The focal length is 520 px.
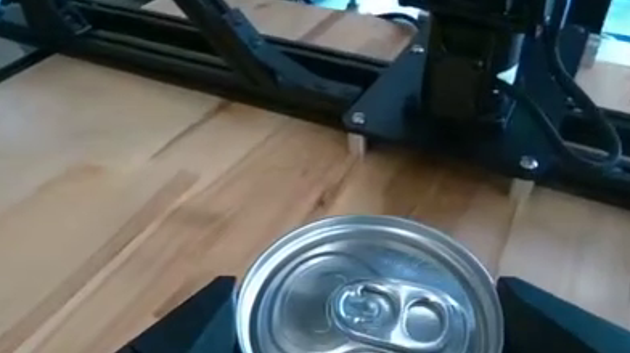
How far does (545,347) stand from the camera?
0.078m

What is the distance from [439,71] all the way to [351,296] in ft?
0.772

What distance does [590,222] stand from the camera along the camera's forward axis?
28.8 centimetres

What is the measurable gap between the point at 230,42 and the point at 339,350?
312mm

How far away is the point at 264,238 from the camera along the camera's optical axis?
0.290 metres

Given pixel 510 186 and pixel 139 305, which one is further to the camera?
pixel 510 186

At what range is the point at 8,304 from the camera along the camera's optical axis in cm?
26.2

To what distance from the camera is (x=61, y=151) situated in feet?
1.190

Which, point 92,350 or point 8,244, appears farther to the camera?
point 8,244

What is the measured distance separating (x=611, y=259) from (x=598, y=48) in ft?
0.752

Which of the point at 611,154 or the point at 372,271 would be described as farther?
the point at 611,154

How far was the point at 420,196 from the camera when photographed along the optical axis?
12.25 inches

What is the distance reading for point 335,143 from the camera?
357 millimetres

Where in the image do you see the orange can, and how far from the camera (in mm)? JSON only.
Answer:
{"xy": [368, 345], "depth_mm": 91}

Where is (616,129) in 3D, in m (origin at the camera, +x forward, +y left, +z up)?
(0.323, -0.190, 0.030)

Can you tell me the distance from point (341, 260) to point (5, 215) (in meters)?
0.283

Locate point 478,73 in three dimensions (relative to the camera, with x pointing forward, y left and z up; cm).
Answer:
(29.7, -9.3, 5.8)

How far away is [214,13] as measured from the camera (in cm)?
36.8
